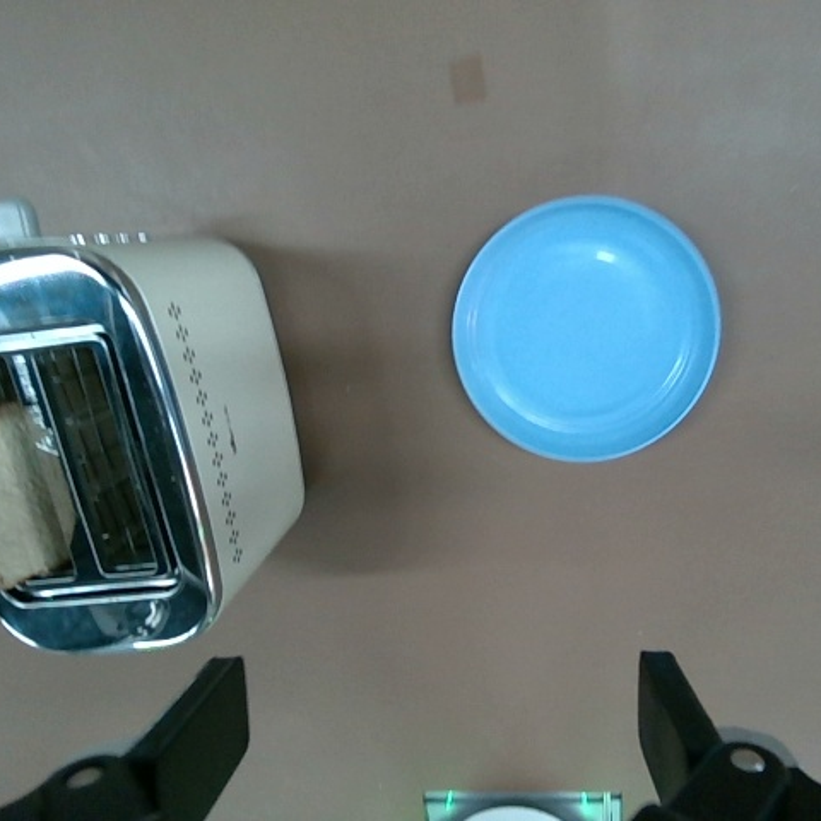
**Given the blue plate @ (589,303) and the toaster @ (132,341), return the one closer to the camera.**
Depth-wise, of the blue plate @ (589,303) and the toaster @ (132,341), the nearer is the toaster.

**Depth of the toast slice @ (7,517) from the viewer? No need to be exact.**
In camera coordinates, the toast slice @ (7,517) has a depth of 0.38m.

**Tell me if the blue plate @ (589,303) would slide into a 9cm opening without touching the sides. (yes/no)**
no

